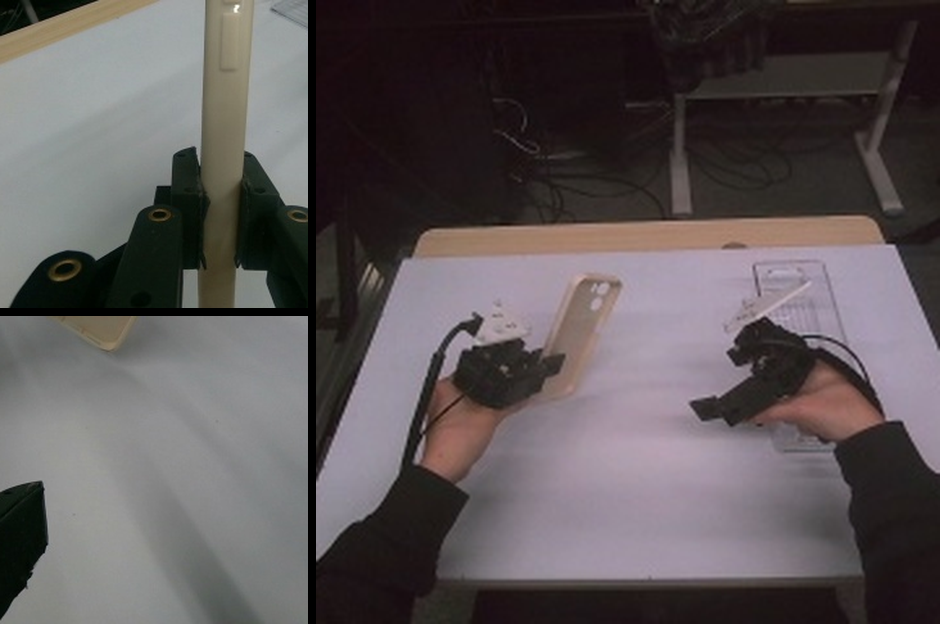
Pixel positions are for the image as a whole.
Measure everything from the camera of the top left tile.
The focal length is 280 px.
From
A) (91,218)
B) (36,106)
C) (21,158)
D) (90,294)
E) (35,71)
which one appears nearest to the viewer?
(90,294)

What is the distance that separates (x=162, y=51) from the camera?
0.306m

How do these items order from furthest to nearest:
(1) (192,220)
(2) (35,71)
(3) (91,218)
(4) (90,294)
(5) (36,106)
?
(2) (35,71), (5) (36,106), (3) (91,218), (1) (192,220), (4) (90,294)

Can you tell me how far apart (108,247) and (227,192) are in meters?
0.128

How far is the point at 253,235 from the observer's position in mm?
77

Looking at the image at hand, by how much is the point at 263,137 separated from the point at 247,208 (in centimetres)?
16.3

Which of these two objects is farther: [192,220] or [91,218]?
[91,218]

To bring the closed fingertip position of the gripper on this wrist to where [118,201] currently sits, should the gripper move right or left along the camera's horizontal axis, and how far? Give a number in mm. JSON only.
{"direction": "left", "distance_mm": 48}

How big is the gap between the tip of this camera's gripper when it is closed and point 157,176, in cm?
10.6

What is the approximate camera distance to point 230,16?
0.071m

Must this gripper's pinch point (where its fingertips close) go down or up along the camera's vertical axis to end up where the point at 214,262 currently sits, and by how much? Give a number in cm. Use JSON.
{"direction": "down", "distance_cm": 2.7}

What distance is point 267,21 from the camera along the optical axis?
0.323 metres

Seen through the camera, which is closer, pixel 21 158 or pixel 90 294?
pixel 90 294

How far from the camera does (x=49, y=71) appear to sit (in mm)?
306

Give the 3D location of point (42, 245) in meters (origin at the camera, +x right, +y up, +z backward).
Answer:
(-0.073, -0.061, -0.195)

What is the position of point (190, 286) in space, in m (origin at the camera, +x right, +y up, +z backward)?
(0.023, -0.081, -0.167)

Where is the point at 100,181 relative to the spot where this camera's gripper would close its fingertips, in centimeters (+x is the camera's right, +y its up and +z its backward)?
(-6.3, -1.4, -10.8)

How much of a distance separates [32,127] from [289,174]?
0.221 meters

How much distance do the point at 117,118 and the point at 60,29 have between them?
179mm

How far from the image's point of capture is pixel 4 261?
193mm

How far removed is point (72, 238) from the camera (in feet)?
0.642

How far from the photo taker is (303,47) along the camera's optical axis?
0.287 meters

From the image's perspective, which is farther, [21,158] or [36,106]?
[36,106]

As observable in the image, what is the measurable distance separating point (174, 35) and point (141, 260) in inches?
12.23

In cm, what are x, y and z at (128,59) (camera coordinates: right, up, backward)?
(-2.6, 10.2, -30.5)

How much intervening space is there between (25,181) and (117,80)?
0.128 metres

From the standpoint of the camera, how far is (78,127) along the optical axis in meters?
0.254
